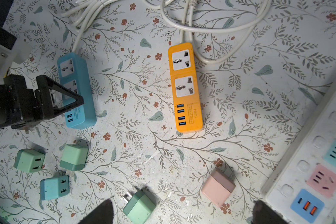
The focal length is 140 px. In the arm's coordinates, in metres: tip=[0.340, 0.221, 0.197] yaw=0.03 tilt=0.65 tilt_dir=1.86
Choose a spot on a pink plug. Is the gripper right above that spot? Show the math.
Pink plug: pixel (217, 188)
Spot straight below the gripper: (200, 169)
Gap right in the picture ≈ 0.029 m
Gap up in the picture ≈ -0.025 m
Picture right, in the arm's axes = (cos(yaw), sin(yaw)) = (cos(0.03), sin(0.03)) = (1.000, 0.030)
Picture up, in the arm's axes = (-sin(yaw), cos(yaw)) = (-0.030, 1.000)
Move = gap right * picture right + gap up * picture up = 0.029 * (1.000, 0.030) + (-0.025) * (-0.030, 1.000) = (0.030, -0.024) m
New position = tip + move = (0.340, 0.221) + (0.030, -0.024) = (0.370, 0.197) m
Length of the move = sqrt(0.030^2 + (-0.024)^2) = 0.038 m
Lined up (within 0.02 m)? 0.038 >= 0.02, so no
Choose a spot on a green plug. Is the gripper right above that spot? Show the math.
Green plug: pixel (138, 210)
Spot straight below the gripper: (200, 169)
Gap right in the picture ≈ -0.112 m
Gap up in the picture ≈ -0.067 m
Picture right, in the arm's axes = (cos(yaw), sin(yaw)) = (cos(0.03), sin(0.03)) = (1.000, 0.030)
Picture up, in the arm's axes = (-sin(yaw), cos(yaw)) = (-0.030, 1.000)
Move = gap right * picture right + gap up * picture up = -0.112 * (1.000, 0.030) + (-0.067) * (-0.030, 1.000) = (-0.110, -0.070) m
New position = tip + move = (0.340, 0.221) + (-0.110, -0.070) = (0.230, 0.151) m
Length of the move = sqrt((-0.110)^2 + (-0.070)^2) = 0.130 m
Lined up (within 0.02 m)? 0.130 >= 0.02, so no
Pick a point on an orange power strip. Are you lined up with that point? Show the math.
Orange power strip: pixel (185, 89)
Spot straight below the gripper: (200, 169)
Gap right in the picture ≈ -0.022 m
Gap up in the picture ≈ 0.138 m
Picture right, in the arm's axes = (cos(yaw), sin(yaw)) = (cos(0.03), sin(0.03)) = (1.000, 0.030)
Picture up, in the arm's axes = (-sin(yaw), cos(yaw)) = (-0.030, 1.000)
Move = gap right * picture right + gap up * picture up = -0.022 * (1.000, 0.030) + 0.138 * (-0.030, 1.000) = (-0.026, 0.137) m
New position = tip + move = (0.340, 0.221) + (-0.026, 0.137) = (0.314, 0.358) m
Length of the move = sqrt((-0.026)^2 + 0.137^2) = 0.139 m
Lined up (within 0.02 m)? 0.139 >= 0.02, so no
